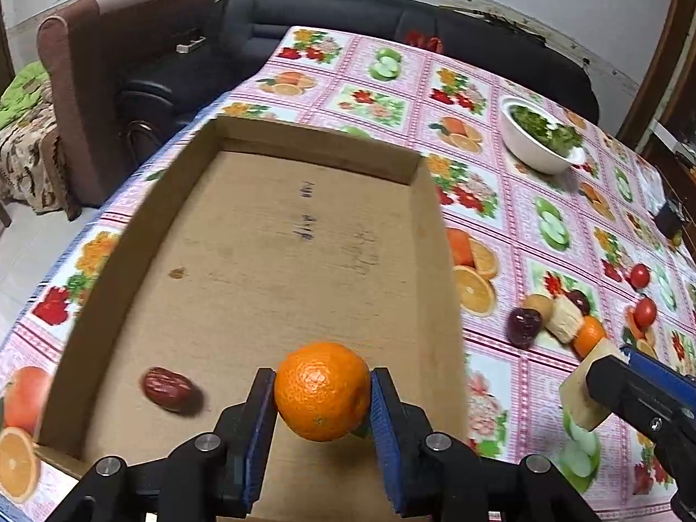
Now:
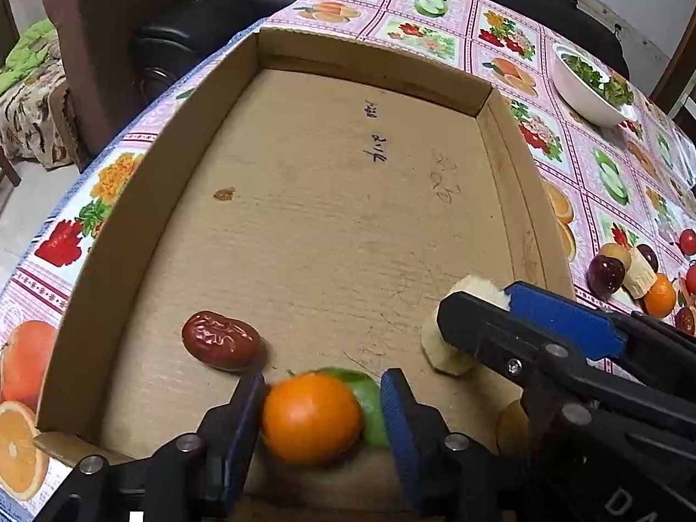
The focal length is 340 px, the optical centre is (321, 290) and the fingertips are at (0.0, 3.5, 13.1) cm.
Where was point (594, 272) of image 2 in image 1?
[510, 324]
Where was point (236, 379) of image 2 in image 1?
[177, 417]
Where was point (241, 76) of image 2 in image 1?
[200, 159]
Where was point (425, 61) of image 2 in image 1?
[358, 139]
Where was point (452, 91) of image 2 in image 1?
[384, 164]
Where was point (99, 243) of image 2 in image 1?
[83, 315]
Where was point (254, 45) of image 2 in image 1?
[212, 130]
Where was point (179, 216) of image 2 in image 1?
[143, 289]
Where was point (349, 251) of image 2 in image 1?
[271, 319]
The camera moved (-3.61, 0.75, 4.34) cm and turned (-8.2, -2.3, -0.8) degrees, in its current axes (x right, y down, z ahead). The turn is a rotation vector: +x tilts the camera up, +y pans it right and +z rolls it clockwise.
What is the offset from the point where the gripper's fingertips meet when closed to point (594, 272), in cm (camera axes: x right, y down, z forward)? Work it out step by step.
Same point in image 1: (510, 324)
Lens distortion: too large to triangulate
Depth by eye ≈ 17.0 cm
Right of the camera ≈ 18.0 cm
Down from the camera ≈ -1.2 cm
From the fingertips = (right, down, depth) - fingertips = (18.0, -1.2, 17.0) - (0.0, 3.5, 13.1) = (18.0, -4.7, 3.9) cm
Between the fingers? no
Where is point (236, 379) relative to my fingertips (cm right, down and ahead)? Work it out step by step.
Same point in image 1: (177, 417)
Lens distortion: too large to triangulate
Depth by eye ≈ 13.1 cm
Right of the camera ≈ -3.5 cm
Down from the camera ≈ 3.6 cm
From the fingertips = (right, down, depth) - fingertips = (-3.5, 3.6, 13.1) - (0.0, 3.5, 13.1) = (-3.5, 0.1, 0.0) cm
Between the fingers? maybe
